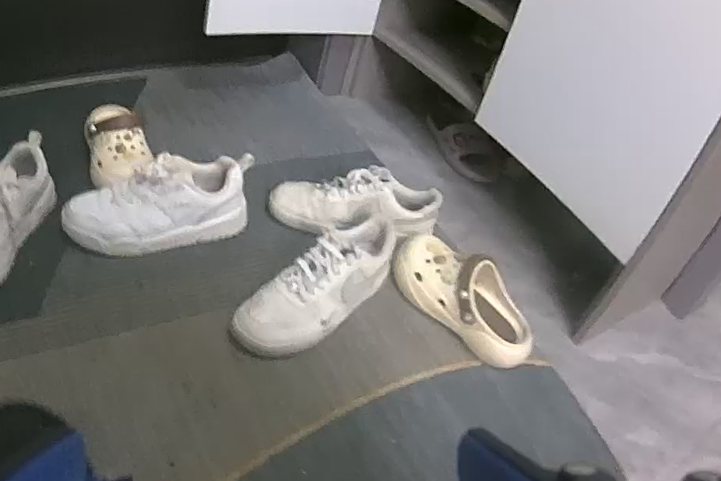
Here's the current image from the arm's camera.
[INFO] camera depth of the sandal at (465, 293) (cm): 80.6
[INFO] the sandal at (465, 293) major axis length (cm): 25.8
